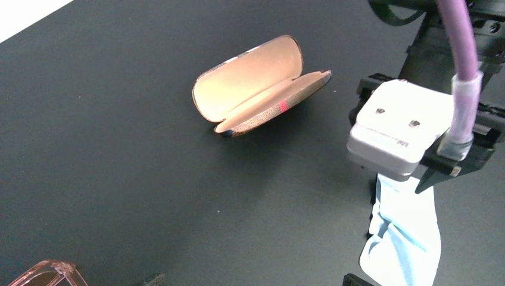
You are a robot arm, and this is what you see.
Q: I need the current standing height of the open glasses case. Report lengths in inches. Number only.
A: 2
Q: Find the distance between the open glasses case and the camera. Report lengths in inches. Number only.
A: 13
